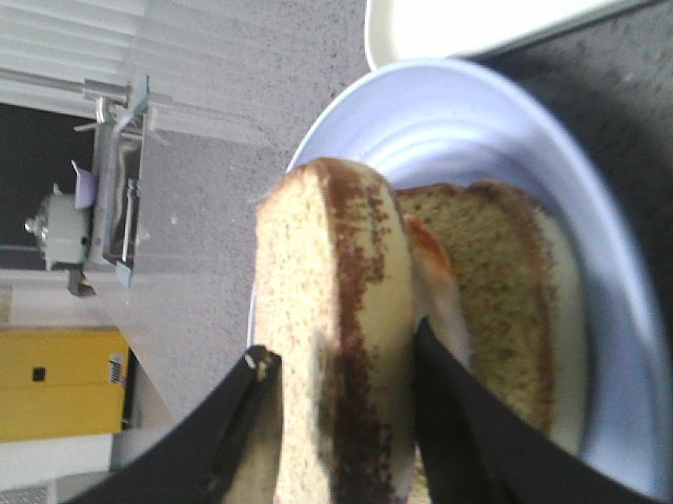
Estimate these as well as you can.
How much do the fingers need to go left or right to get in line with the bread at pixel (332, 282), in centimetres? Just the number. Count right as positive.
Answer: -0.3
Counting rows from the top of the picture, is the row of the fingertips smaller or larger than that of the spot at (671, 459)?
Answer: smaller
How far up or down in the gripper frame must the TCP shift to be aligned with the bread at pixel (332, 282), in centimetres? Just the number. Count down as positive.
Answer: -2.6
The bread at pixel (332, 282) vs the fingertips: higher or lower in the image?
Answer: higher
